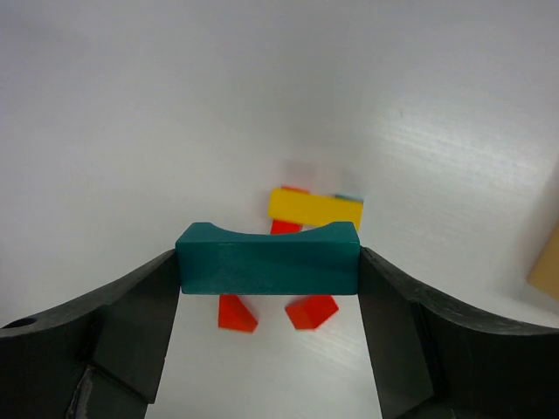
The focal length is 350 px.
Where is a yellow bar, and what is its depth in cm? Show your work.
Position in the image: (295, 207)
Edges: (270, 202), (359, 218)
Apparent size = sqrt((359 - 270)^2 + (218 - 202)^2) = 90 px
Physical size: about 7.2 cm
Depth = focal length * physical size / apparent size = 350 * 7.2 / 90 = 28.0 cm
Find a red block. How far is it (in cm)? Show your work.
Position in the image: (309, 312)
Edges: (292, 321), (334, 300)
Apparent size = sqrt((334 - 292)^2 + (321 - 300)^2) = 47 px
Physical size: about 4.5 cm
Depth = focal length * physical size / apparent size = 350 * 4.5 / 47 = 33.5 cm
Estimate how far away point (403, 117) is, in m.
0.30
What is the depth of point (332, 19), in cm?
31.1
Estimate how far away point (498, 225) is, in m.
0.30
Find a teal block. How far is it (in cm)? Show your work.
Position in the image: (311, 262)
Edges: (267, 235), (267, 293)
Apparent size = 293 - 235 = 58 px
Physical size: about 2.5 cm
Depth = focal length * physical size / apparent size = 350 * 2.5 / 58 = 15.1 cm
